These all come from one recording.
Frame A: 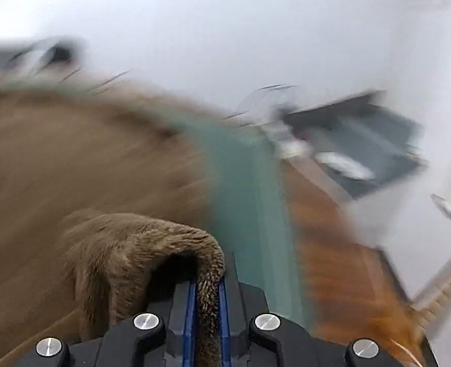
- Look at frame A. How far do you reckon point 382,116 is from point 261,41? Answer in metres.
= 1.05
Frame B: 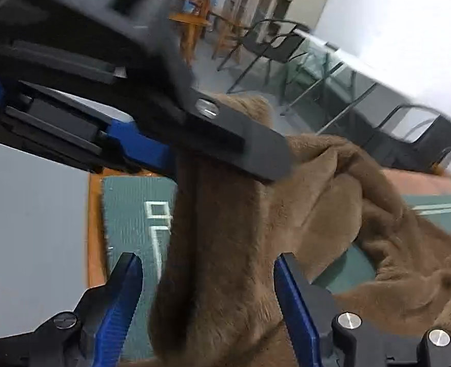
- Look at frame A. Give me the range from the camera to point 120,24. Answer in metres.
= 2.07
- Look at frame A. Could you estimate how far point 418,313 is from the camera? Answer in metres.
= 0.96
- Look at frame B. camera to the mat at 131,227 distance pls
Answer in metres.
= 0.22
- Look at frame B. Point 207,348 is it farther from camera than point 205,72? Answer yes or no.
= no
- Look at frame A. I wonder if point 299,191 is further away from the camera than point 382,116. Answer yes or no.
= no
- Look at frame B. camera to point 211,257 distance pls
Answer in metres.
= 0.11
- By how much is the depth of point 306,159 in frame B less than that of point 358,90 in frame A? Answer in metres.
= 1.92
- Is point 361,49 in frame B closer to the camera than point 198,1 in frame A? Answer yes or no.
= no
